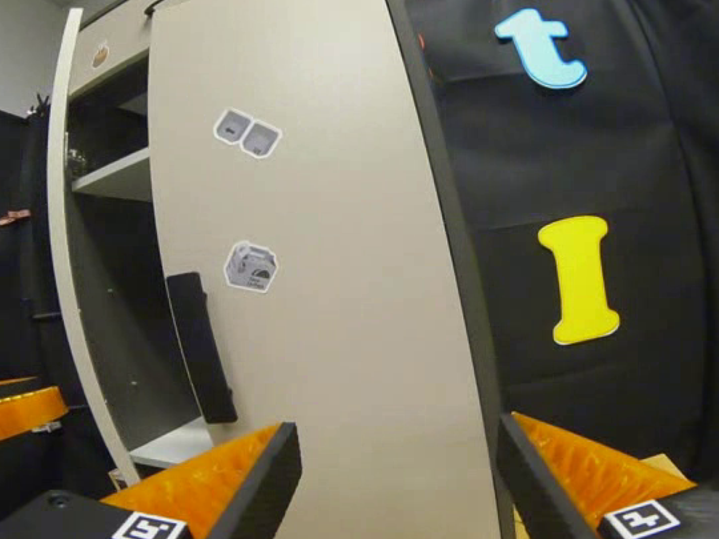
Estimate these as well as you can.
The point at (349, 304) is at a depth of 33.5cm.
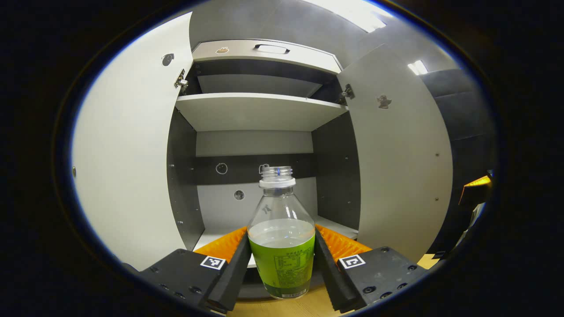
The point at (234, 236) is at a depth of 11.2cm.
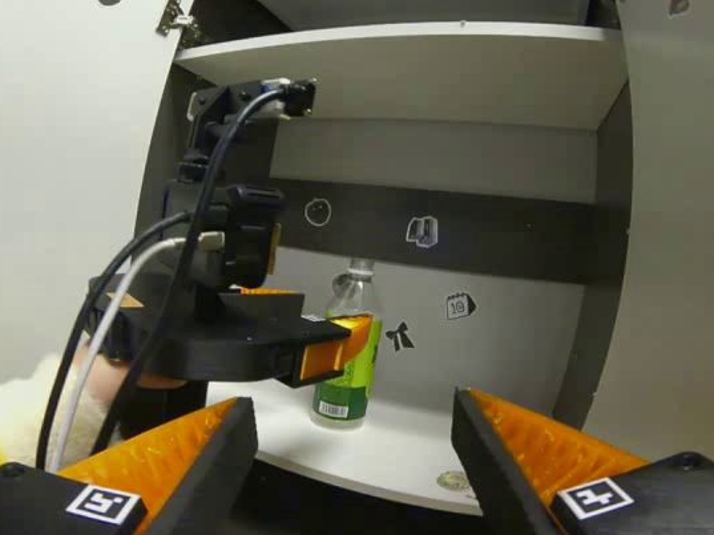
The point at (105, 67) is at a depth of 31.6cm.
